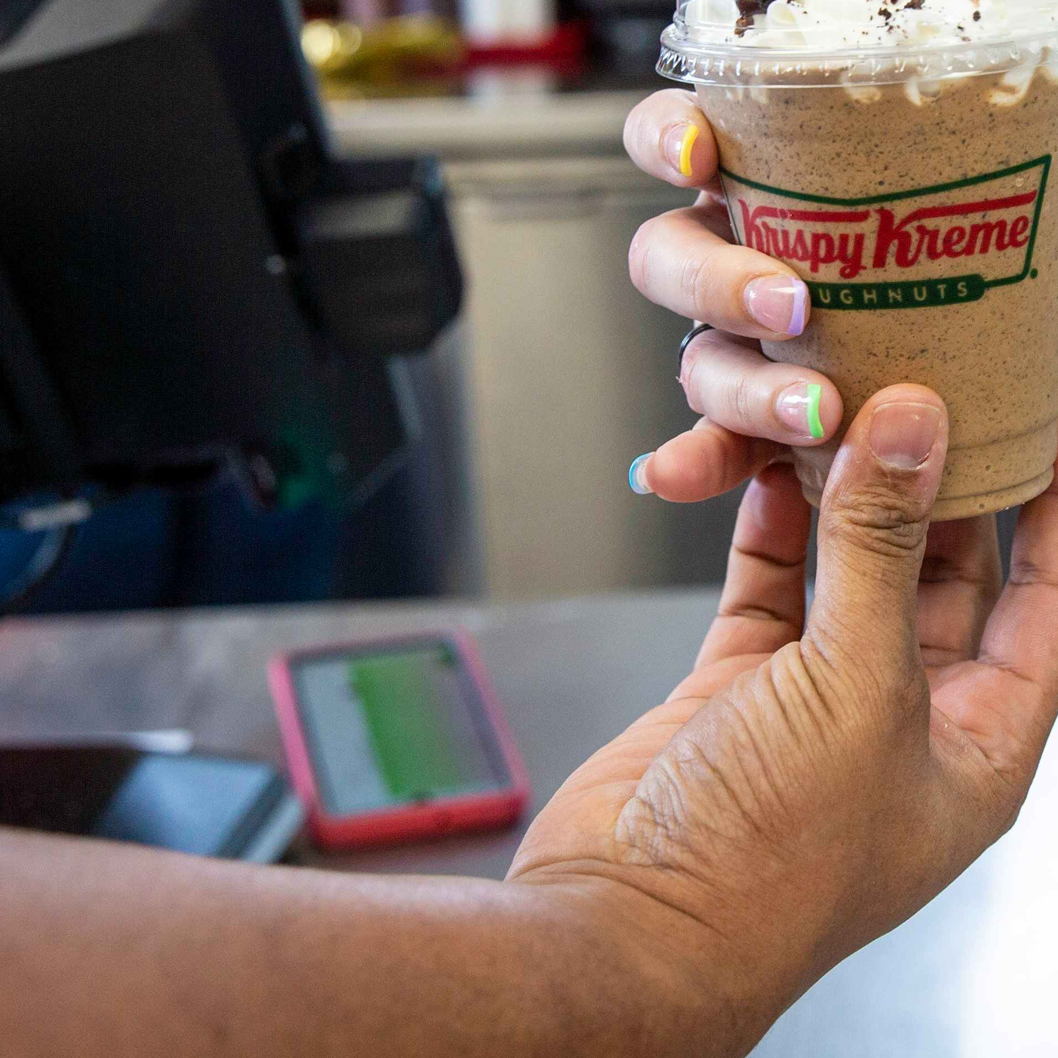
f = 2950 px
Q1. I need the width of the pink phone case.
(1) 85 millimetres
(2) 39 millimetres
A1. (1) 85 millimetres

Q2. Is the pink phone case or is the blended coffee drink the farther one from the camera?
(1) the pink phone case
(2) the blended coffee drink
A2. (1) the pink phone case

